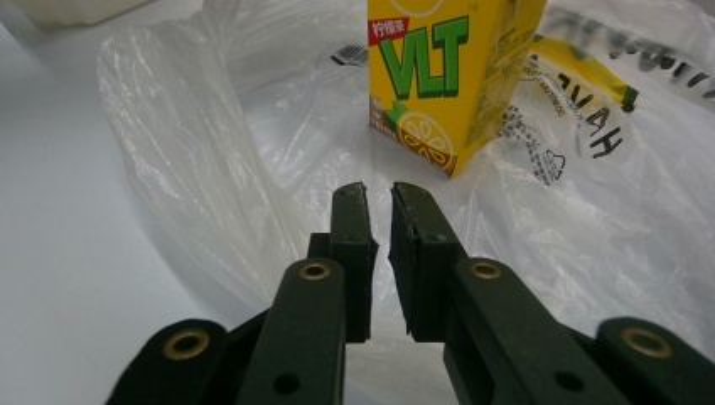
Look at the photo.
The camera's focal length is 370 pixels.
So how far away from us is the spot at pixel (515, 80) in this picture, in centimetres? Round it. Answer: 17 centimetres.
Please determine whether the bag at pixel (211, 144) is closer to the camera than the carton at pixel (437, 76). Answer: No.
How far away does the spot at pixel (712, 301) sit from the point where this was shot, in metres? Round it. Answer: 0.15 metres.
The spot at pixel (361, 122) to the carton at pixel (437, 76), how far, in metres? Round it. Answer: 0.07 metres.
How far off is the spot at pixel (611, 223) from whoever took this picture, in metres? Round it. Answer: 0.17 metres.
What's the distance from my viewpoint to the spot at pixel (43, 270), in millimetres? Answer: 177 millimetres.
